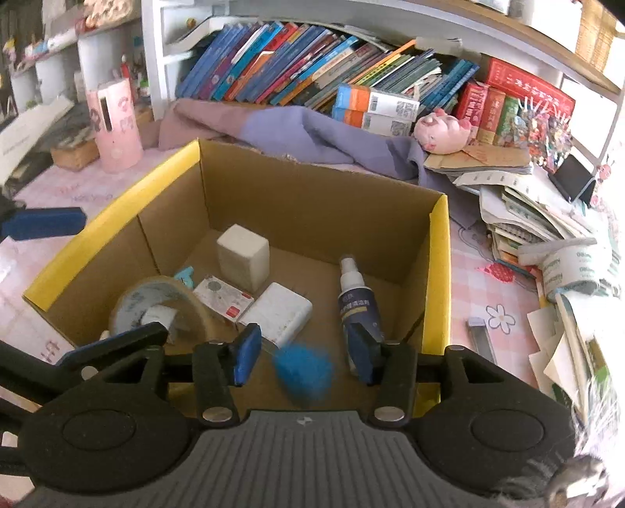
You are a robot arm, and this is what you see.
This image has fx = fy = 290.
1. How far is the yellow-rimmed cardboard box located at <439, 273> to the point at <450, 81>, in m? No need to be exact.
0.47 m.
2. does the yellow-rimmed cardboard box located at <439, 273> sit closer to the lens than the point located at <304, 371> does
Yes.
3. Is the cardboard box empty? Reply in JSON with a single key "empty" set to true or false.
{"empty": false}
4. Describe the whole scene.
A cluttered table holds an open cardboard box with several small items inside, including a roll of tape, a bottle and a fluffy blue object. Behind it are a row of books, a bunched-up cloth and a piggy bank, with stacks of paper to the right. The black gripper is at the bottom of the view.
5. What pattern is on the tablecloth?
It has a pale pink checked pattern with flowers on it.
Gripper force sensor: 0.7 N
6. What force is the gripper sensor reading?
0.7 N
